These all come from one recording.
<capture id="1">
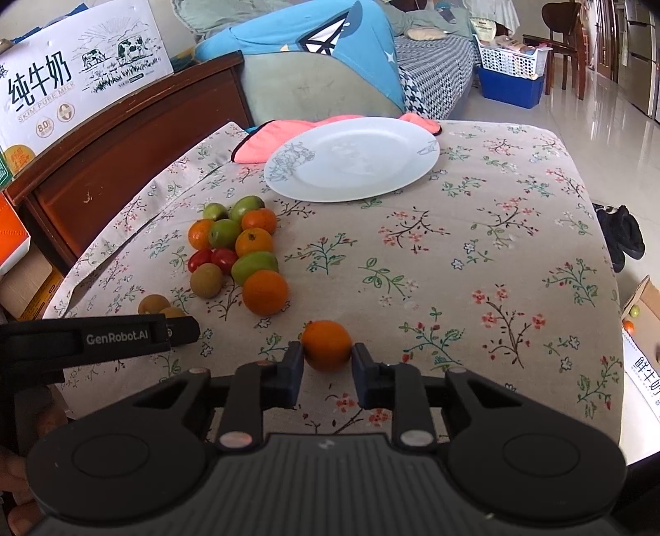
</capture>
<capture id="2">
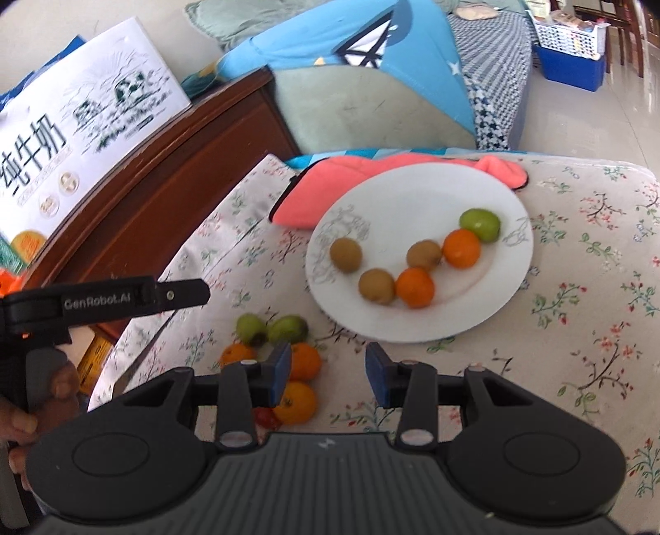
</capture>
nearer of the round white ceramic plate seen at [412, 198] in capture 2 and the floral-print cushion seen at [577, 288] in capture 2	the floral-print cushion
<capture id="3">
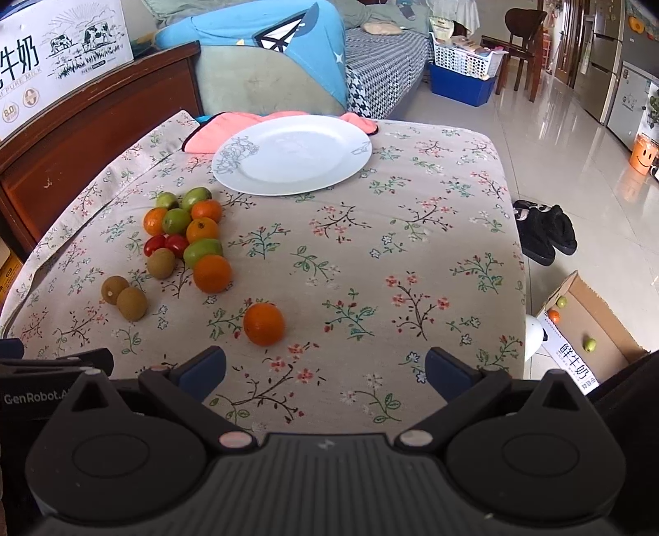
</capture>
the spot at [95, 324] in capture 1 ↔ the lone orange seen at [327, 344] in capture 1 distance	4.0 inches
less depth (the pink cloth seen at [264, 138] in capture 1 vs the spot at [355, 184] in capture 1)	the spot at [355, 184] in capture 1
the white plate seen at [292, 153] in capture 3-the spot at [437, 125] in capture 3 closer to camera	the white plate seen at [292, 153] in capture 3
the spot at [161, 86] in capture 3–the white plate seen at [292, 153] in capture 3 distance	13.2 inches
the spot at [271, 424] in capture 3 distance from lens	7.1 inches
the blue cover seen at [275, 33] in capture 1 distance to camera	16.6 inches
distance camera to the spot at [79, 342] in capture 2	15.6 inches
